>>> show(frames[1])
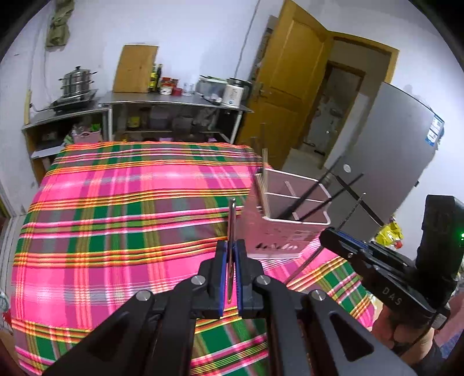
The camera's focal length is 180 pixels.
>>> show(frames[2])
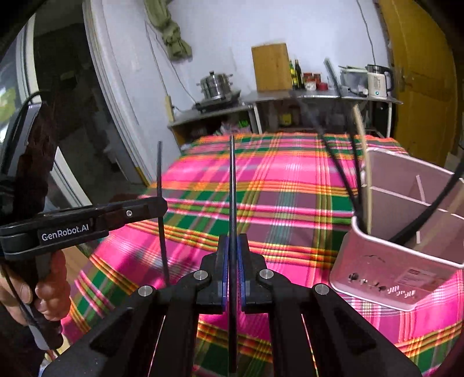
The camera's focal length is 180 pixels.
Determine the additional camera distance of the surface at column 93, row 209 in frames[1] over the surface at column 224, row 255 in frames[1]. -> about 0.189 m
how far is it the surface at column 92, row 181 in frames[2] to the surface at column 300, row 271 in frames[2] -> about 3.162 m
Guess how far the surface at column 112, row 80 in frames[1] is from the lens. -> about 0.985 m
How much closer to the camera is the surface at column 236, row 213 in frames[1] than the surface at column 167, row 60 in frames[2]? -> 0.787 m
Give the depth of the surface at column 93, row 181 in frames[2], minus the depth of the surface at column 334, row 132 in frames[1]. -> -0.907 m
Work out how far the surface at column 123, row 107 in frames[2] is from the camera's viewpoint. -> about 0.994 m
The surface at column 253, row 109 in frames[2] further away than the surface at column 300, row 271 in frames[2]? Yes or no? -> yes
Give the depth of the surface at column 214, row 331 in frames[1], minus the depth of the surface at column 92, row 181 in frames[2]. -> -2.091 m
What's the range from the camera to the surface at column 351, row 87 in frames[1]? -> about 2.104 m
